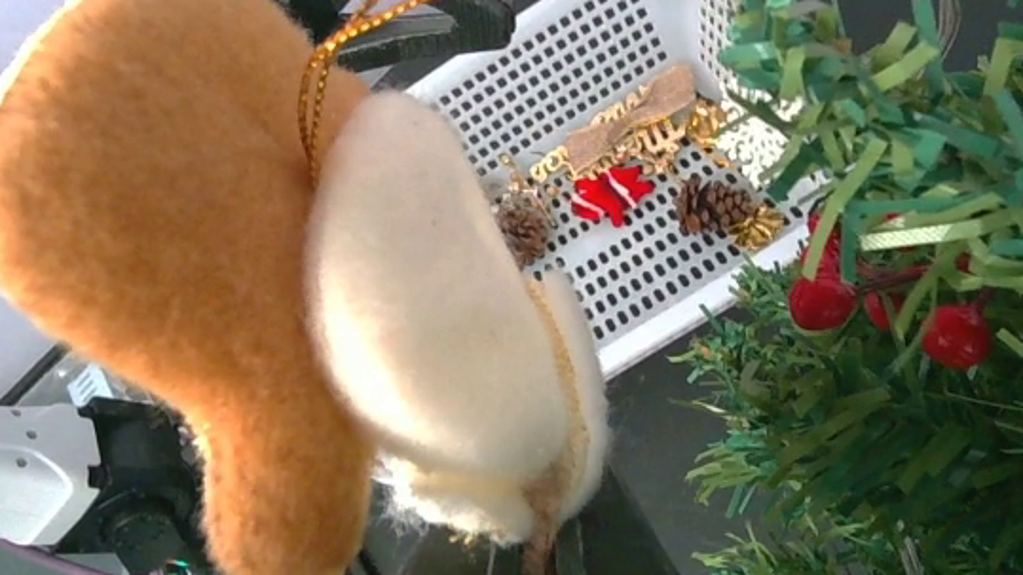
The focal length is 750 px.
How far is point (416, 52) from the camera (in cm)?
21.3
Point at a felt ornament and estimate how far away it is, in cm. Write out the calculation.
Position in the image: (276, 317)
Endpoints: (165, 404), (470, 162)
Span in pixels = √((470 − 165)² + (404 − 162)²) = 389 px
Real span ≈ 4.1 cm
Distance = focal length × real span ÷ span in pixels = 750 × 4.1 ÷ 389 = 7.9 cm
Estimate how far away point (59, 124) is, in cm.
6.2
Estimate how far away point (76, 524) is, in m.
0.42
